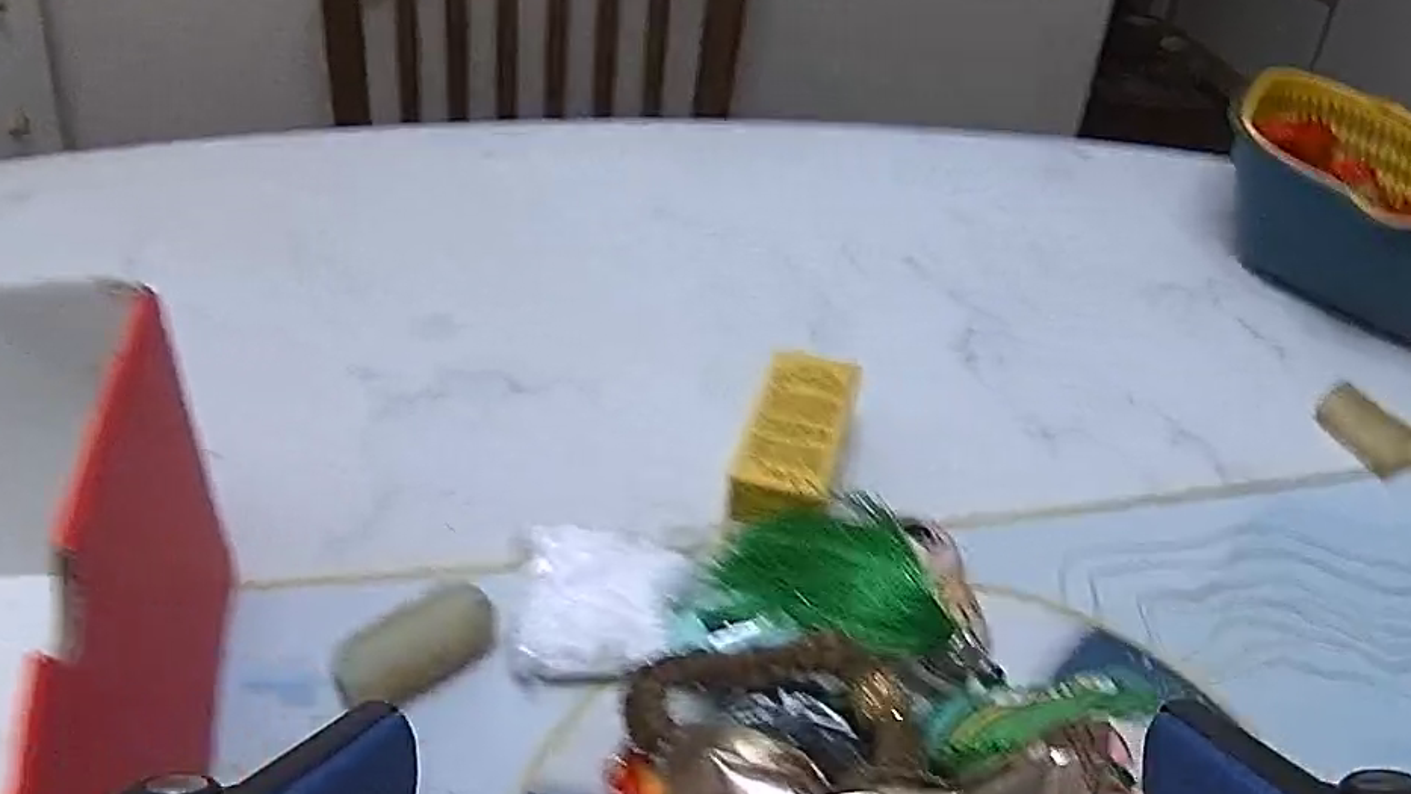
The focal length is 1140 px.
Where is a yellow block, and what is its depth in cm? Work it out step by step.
Position in the image: (797, 425)
Opposite edges: (746, 430), (841, 454)
Size in the image = √((841 − 746)² + (454 − 430)²) = 98 px
Physical size ≈ 3.2 cm
Distance from the camera = focal length × physical size ÷ size in the image = 1140 × 3.2 ÷ 98 = 37.2 cm
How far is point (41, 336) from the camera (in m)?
0.262
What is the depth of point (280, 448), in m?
0.376
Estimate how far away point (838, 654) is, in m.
0.291
